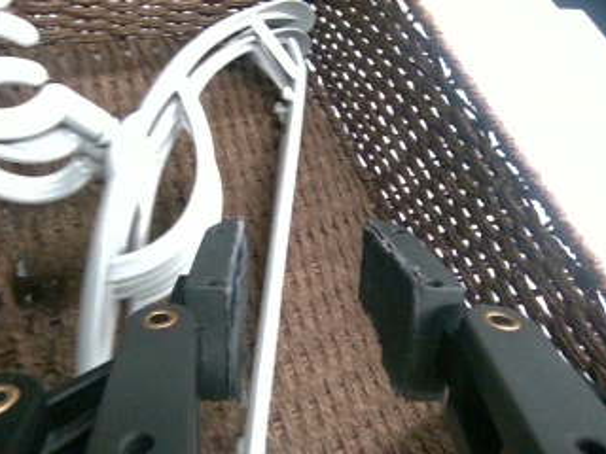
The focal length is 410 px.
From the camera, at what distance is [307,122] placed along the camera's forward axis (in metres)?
0.337

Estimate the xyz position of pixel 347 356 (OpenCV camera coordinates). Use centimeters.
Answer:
(2.7, 8.2, 26.3)

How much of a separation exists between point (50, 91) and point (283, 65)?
18.1 cm

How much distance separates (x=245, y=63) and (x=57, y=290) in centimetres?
22.9

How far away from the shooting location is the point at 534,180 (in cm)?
22.5

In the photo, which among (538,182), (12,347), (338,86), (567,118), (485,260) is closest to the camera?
(12,347)

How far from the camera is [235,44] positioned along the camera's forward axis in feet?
0.920

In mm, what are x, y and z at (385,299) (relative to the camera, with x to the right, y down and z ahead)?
(18, 16, 92)

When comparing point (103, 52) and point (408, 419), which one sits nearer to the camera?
point (408, 419)

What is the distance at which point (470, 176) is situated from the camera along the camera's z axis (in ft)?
0.834

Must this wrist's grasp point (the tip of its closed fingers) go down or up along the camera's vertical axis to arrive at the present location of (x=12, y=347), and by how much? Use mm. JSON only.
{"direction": "down", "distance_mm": 40}

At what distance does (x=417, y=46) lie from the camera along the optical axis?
26.3 centimetres

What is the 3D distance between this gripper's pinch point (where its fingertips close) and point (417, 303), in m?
0.042

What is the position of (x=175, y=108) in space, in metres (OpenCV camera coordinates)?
(-0.071, -0.065, 0.221)

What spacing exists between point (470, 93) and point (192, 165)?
17.8 centimetres

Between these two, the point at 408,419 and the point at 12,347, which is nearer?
the point at 12,347

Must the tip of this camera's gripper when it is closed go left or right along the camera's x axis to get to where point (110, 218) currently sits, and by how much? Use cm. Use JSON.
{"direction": "left", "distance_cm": 7.8}

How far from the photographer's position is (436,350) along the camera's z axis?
8.0 centimetres

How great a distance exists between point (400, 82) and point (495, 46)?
341mm

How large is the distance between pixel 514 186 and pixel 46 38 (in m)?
0.310

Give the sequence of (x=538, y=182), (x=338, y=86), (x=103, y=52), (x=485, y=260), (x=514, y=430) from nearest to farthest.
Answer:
(x=514, y=430) < (x=538, y=182) < (x=485, y=260) < (x=103, y=52) < (x=338, y=86)

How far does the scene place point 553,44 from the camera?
0.610 meters

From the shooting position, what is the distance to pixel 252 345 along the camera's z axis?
243 millimetres

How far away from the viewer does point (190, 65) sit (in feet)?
0.783

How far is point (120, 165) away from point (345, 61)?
0.212 meters

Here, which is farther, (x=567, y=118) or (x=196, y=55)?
(x=567, y=118)

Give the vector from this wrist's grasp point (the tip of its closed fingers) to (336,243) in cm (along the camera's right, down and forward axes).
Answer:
(2.3, 0.4, 18.4)
